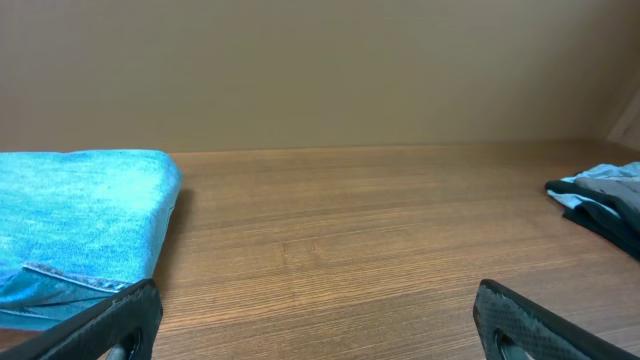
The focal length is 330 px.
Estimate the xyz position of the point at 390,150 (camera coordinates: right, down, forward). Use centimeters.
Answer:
(14.4, -6.4, 67.5)

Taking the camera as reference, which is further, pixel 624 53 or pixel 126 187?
pixel 624 53

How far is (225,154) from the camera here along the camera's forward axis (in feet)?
1.931

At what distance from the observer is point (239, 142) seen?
0.606 meters

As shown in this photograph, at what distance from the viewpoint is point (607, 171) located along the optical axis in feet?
2.001

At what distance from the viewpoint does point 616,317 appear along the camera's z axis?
1.088 ft

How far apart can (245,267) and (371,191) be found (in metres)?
0.247

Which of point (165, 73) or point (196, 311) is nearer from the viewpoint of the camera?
point (196, 311)

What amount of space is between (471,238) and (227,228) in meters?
0.318

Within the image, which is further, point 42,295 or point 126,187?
point 126,187

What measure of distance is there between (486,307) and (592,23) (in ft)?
2.889

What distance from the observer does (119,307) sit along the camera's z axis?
0.076m

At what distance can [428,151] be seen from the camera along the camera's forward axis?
2.257 ft

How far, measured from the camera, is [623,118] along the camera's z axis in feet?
2.772

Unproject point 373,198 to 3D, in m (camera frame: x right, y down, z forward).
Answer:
(0.080, 0.027, 0.500)

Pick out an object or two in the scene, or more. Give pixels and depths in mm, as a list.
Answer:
- plain beige wall (320, 69): 579 mm

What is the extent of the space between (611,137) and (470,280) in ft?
2.733

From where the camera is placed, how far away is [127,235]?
30.9cm
